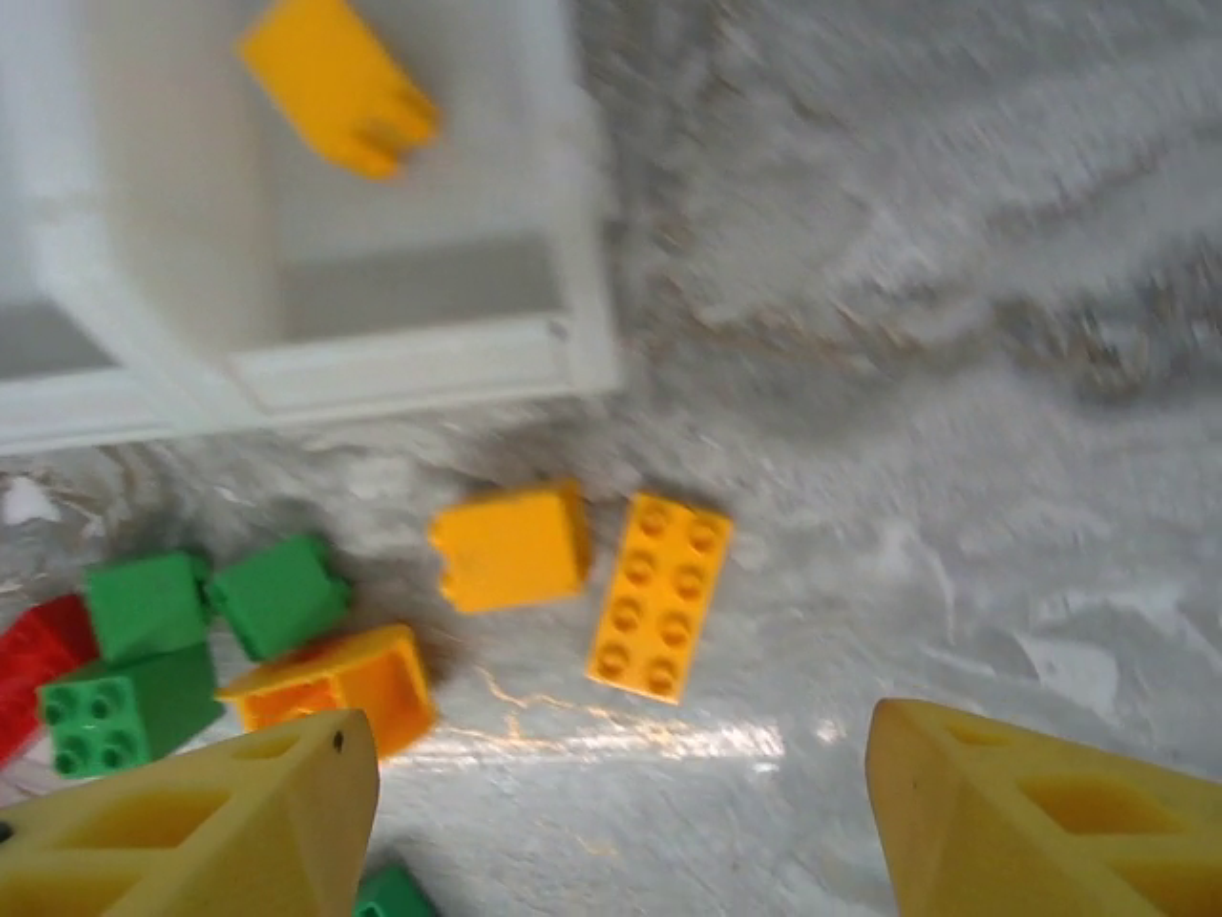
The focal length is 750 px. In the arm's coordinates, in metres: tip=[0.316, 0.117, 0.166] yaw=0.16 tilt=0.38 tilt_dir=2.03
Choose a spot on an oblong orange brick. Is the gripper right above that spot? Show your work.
Oblong orange brick: pixel (659, 597)
Where the gripper would land: (672, 537)
Gap right in the image: about -0.004 m
Gap up in the image: about -0.020 m
Image right, in the arm's axes = (cos(yaw), sin(yaw)) = (cos(0.16), sin(0.16)) = (0.987, 0.159)
Image up, in the arm's axes = (-sin(yaw), cos(yaw)) = (-0.159, 0.987)
Move = gap right * image right + gap up * image up = -0.004 * (0.987, 0.159) + (-0.020) * (-0.159, 0.987) = (-0.001, -0.020) m
New position = tip + move = (0.316, 0.117) + (-0.001, -0.020) = (0.315, 0.097) m
Length of the move = sqrt((-0.001)^2 + (-0.020)^2) = 0.02002 m
Lined up (within 0.02 m)? 0.02002 >= 0.02, so no
